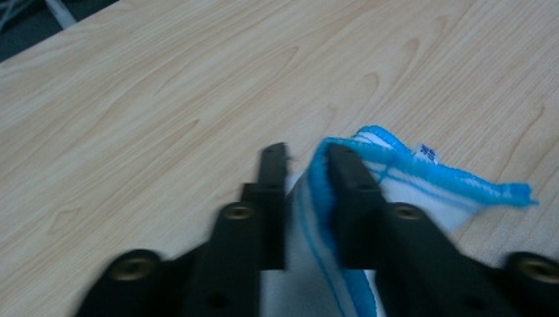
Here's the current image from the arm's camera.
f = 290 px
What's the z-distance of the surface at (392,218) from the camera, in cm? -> The depth is 7.1 cm.
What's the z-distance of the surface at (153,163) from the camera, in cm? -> The depth is 18.9 cm.
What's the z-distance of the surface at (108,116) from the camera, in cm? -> The depth is 21.4 cm.
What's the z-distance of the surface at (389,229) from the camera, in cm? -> The depth is 6.9 cm.
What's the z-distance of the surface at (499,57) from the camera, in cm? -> The depth is 20.3 cm.
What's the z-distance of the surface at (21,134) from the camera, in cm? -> The depth is 21.4 cm.
